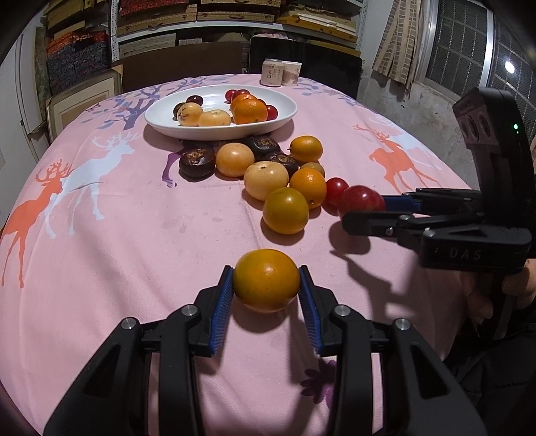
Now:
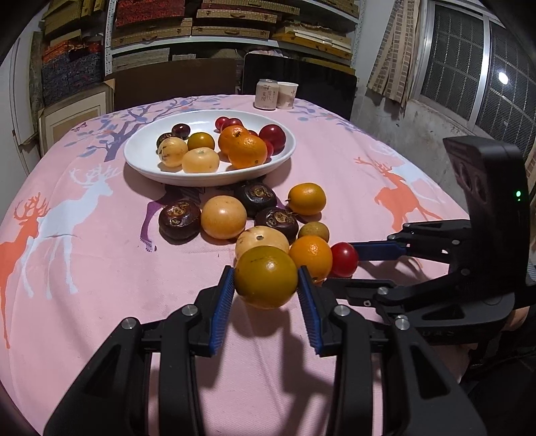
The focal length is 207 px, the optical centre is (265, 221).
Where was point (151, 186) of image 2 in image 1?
[170, 143]
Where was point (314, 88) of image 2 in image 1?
[319, 69]
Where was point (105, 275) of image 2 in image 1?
[129, 207]
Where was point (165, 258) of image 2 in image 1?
[184, 190]
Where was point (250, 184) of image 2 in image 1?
[257, 136]
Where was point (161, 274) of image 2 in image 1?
[180, 202]
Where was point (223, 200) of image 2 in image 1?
[235, 145]
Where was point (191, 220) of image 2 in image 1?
[207, 160]
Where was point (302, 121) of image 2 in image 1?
[306, 96]
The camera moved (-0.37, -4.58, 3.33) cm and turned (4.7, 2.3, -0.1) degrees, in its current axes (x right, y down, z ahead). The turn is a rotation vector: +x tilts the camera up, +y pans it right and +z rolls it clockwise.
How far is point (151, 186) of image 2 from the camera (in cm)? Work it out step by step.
In image 1: (170, 143)
Lens distortion: too large to triangulate
Depth ≈ 22.2 cm
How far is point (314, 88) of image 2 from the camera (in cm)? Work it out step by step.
In image 1: (319, 69)
Lens distortion: too large to triangulate
Depth ≈ 130.6 cm
